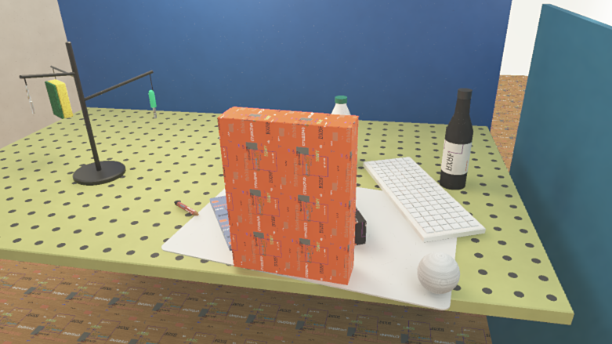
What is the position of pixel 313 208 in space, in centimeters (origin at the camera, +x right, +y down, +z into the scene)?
(1.1, 5.8, 70.9)

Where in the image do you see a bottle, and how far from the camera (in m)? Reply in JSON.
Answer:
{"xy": [458, 144], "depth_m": 1.007}

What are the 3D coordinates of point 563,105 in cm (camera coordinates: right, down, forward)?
(60.5, -15.6, 105.7)

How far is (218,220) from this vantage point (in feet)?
3.067

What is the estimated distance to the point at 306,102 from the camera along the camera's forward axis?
152.2 centimetres

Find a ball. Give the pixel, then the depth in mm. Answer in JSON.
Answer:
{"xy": [438, 273], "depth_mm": 696}

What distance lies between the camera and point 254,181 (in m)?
0.718

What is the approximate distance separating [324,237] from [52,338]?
55.28 inches

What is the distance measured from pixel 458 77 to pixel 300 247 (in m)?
0.902

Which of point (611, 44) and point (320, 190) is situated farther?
point (611, 44)

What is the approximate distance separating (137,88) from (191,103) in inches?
8.05

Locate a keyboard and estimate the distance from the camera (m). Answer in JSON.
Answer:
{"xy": [422, 200], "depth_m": 0.973}

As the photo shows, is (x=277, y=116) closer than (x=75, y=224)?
Yes

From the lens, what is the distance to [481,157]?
47.96 inches

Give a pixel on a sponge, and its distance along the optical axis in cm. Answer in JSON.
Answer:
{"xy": [59, 99], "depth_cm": 114.1}

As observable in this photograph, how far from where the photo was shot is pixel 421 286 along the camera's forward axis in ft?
2.457

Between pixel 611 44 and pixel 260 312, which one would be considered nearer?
pixel 611 44

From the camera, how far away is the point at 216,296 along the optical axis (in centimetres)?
182.5

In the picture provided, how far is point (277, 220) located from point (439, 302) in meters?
0.289

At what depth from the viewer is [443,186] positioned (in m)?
1.068

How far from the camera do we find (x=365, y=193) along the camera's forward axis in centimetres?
104.6
